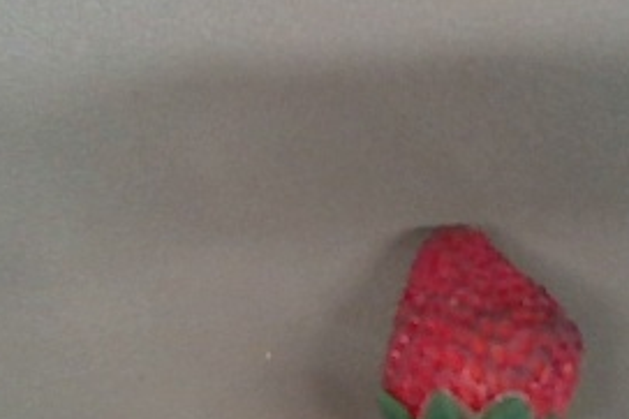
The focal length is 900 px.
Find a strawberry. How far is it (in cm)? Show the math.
Pixel: (484, 357)
Edges: (391, 335), (576, 376)
Span in pixels = sqrt((576 - 391)^2 + (376 - 335)^2) = 189 px
True span: about 2.9 cm
Depth = focal length * true span / span in pixels = 900 * 2.9 / 189 = 13.8 cm
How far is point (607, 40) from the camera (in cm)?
14.4
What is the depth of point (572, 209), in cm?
15.2
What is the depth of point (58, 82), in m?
0.143
